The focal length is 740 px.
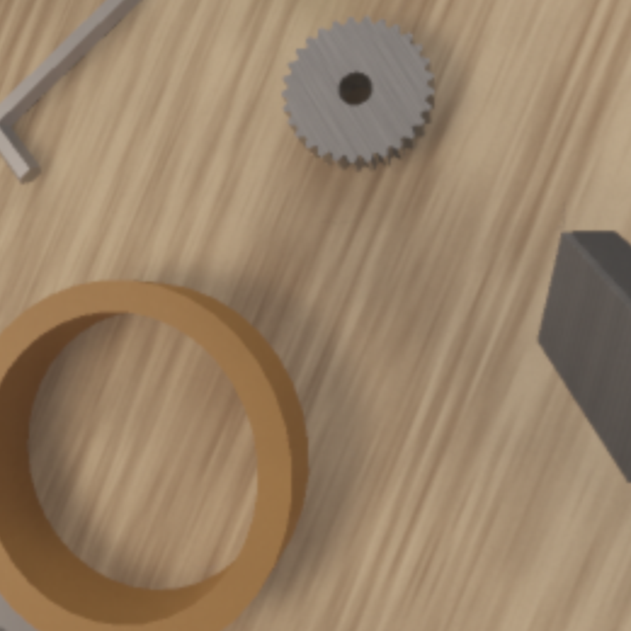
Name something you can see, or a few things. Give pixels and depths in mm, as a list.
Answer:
- gear (348, 71): 186 mm
- hex key (47, 78): 208 mm

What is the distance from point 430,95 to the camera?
184 millimetres

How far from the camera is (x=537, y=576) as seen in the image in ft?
0.645

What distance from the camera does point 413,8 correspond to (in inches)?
7.77

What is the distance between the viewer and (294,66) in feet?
0.617

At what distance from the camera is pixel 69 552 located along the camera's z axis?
8.43 inches

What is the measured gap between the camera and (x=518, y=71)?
194 mm

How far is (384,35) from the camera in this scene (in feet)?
0.605
